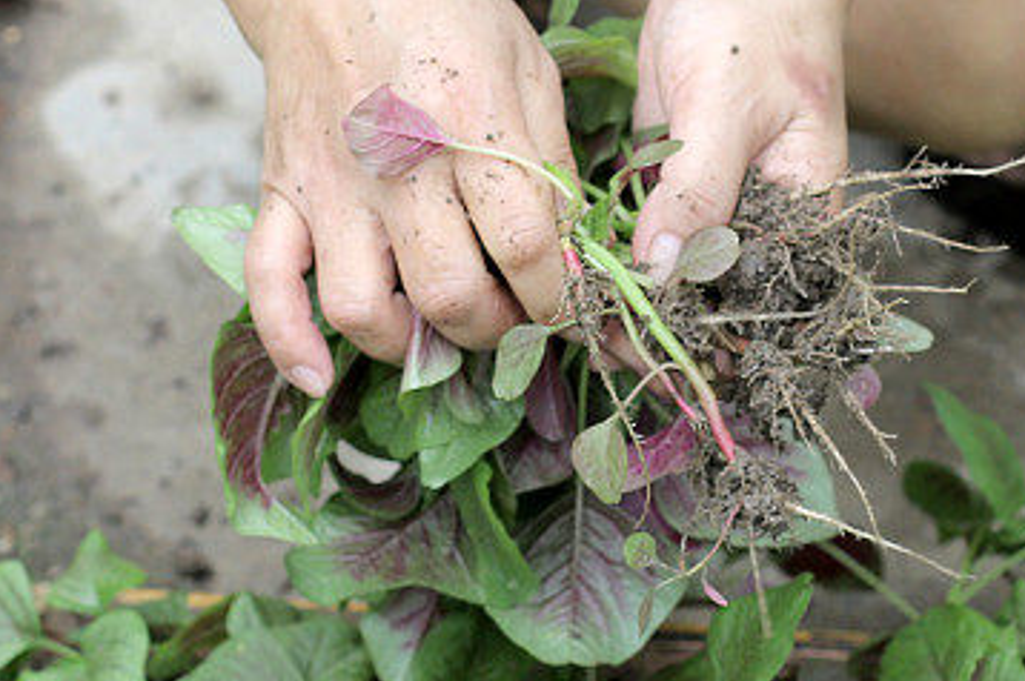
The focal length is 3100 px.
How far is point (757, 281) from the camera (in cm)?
87.1
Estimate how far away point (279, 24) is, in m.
0.915
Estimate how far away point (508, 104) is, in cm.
87.9
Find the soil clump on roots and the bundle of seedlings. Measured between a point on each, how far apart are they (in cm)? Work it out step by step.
Soil clump on roots: at (794, 339), depth: about 87.7 cm
Bundle of seedlings: at (579, 393), depth: about 92.3 cm
Offset across the image: about 6.3 cm
Depth offset = 92.3 - 87.7 = 4.6 cm
Distance = sqrt(offset across the image^2 + depth offset^2) = sqrt(6.3^2 + 4.6^2) = 7.8 cm
